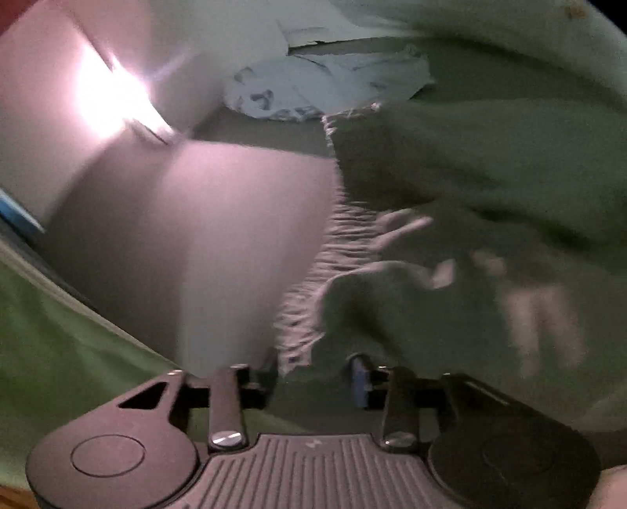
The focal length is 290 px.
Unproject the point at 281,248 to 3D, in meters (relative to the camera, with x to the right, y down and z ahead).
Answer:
(-0.033, -0.028, 0.310)

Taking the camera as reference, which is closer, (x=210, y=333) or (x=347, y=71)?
(x=210, y=333)

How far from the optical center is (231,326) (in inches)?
11.20

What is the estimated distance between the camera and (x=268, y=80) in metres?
0.444

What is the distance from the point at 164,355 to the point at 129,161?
0.430m

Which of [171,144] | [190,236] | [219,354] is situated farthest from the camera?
[171,144]

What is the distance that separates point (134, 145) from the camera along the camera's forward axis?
0.486 metres

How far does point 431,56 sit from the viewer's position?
0.450 metres

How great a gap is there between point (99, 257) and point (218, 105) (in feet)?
1.256

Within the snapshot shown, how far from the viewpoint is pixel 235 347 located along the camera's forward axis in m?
0.272

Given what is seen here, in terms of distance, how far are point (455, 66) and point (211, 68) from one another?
48.5 centimetres

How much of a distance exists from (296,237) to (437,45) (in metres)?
0.560

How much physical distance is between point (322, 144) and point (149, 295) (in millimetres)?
303

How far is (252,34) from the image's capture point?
508 mm

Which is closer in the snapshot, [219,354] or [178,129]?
[219,354]

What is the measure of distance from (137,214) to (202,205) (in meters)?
0.154

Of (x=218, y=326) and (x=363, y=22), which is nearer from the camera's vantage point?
(x=218, y=326)

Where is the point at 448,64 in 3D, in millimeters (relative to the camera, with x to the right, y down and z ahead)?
(262, -408, 424)

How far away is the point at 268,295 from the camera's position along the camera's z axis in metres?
0.288

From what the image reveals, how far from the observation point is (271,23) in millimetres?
527

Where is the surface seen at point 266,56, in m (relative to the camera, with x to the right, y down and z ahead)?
(-0.109, -0.519, 0.560)

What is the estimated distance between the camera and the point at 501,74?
1.226 ft

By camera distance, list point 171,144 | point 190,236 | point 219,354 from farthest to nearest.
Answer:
point 171,144 > point 190,236 > point 219,354
